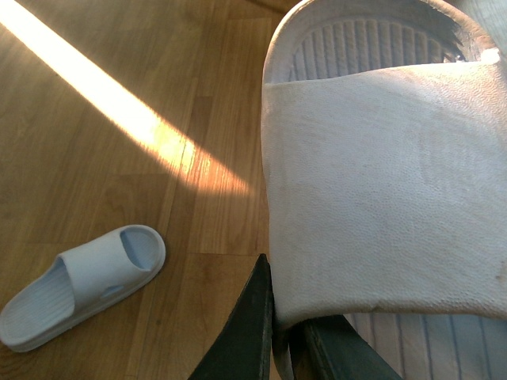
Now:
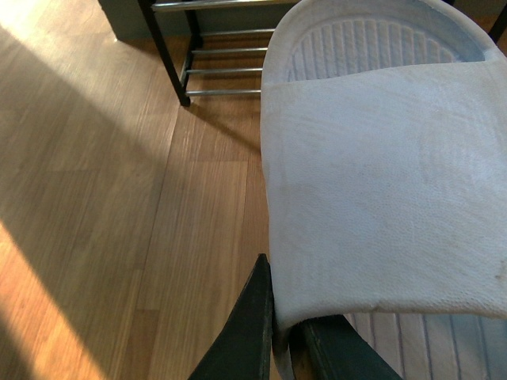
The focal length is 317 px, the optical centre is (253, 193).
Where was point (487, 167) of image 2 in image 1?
moved
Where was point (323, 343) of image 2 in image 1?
on the gripper
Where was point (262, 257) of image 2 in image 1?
on the gripper
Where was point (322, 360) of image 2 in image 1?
on the gripper
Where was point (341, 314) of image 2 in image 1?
on the gripper
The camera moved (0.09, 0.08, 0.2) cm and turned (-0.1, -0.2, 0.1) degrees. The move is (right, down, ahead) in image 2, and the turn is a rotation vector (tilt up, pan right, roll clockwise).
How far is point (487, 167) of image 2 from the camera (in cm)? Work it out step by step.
Match in image 1: it moved, so can't triangulate
Estimated depth ≈ 7.3 cm
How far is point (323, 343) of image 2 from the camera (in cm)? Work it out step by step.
Match in image 1: it moves with the camera, so can't triangulate
Estimated depth ≈ 6.1 cm
